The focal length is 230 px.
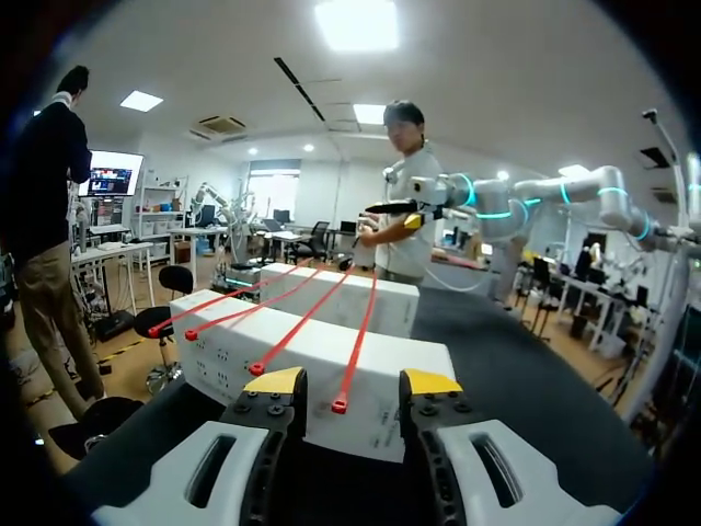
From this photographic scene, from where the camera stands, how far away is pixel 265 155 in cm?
472.8

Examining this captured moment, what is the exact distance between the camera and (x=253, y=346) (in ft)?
0.549

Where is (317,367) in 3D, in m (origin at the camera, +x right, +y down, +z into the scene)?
(-0.028, 0.071, 0.157)

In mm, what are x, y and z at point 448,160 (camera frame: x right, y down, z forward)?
(1890, -2242, 4087)

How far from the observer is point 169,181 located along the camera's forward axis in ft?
10.423

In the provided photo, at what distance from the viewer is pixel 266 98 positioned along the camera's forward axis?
7.562 feet

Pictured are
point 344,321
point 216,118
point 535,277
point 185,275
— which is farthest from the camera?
point 216,118

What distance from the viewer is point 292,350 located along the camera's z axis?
161 millimetres

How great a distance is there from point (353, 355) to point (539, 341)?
57.2 cm

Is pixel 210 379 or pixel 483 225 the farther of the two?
pixel 483 225

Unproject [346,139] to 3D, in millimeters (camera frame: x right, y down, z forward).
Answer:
(-167, -2415, 3805)

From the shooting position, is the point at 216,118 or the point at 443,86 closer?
the point at 443,86

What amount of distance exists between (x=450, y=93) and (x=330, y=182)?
3.665 metres

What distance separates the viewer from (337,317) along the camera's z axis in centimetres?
38.4

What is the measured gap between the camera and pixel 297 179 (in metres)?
5.271

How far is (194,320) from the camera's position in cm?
18.1

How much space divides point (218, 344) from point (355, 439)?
14.9 centimetres

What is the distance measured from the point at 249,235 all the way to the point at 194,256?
80.2 centimetres

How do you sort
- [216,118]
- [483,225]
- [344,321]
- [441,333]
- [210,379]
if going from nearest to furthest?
1. [210,379]
2. [344,321]
3. [441,333]
4. [483,225]
5. [216,118]

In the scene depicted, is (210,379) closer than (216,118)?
Yes

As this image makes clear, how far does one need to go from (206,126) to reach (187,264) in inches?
99.77

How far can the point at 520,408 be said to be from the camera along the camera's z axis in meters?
0.226

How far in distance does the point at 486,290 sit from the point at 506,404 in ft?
5.809
